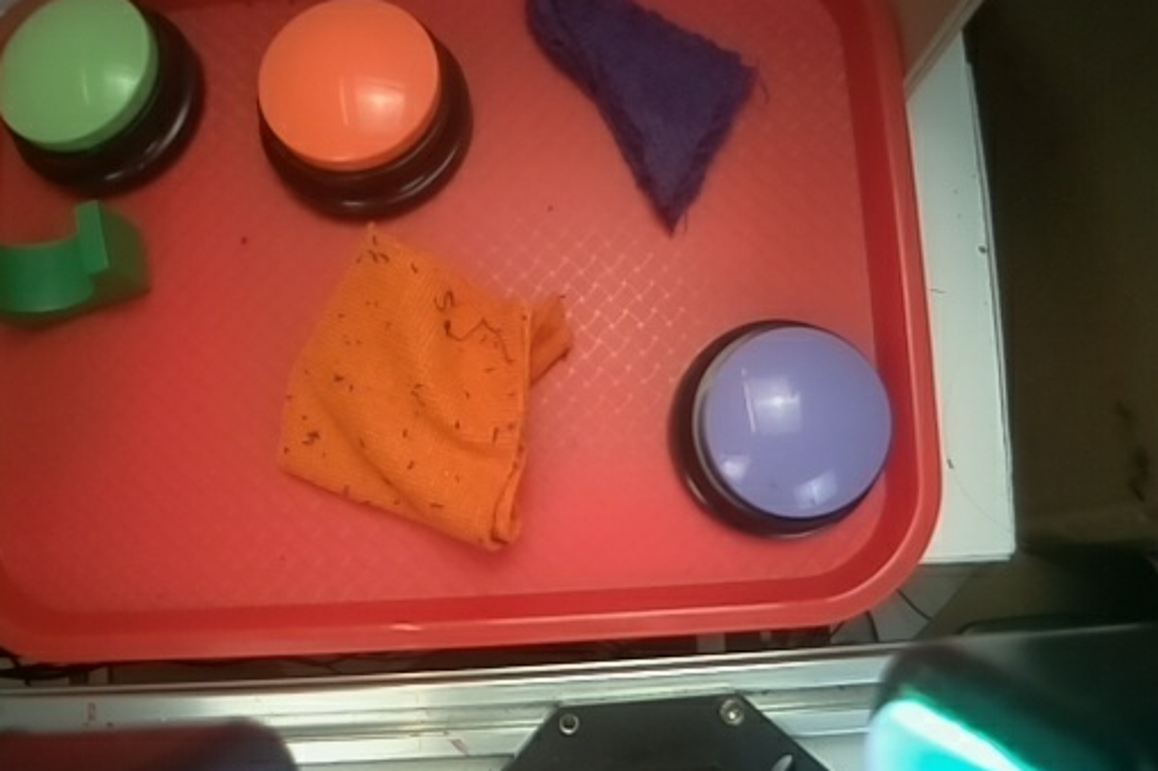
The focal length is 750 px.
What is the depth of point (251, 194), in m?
0.30
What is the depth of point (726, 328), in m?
0.31
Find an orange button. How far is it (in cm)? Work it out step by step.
Position in the image: (351, 67)
Opposite edges: (260, 84), (440, 84)
Span in pixels = 440 - 260 = 180 px
Actual span ≈ 6.8 cm
Distance = focal length × actual span / span in pixels = 750 × 6.8 / 180 = 28.3 cm
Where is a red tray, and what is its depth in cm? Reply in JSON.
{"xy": [123, 519], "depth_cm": 29.0}
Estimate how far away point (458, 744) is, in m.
0.29
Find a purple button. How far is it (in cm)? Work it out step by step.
Position in the image: (792, 405)
Opposite edges: (696, 391), (886, 454)
Span in pixels = √((886 - 696)² + (454 - 391)²) = 200 px
Actual span ≈ 7.6 cm
Distance = focal length × actual span / span in pixels = 750 × 7.6 / 200 = 28.5 cm
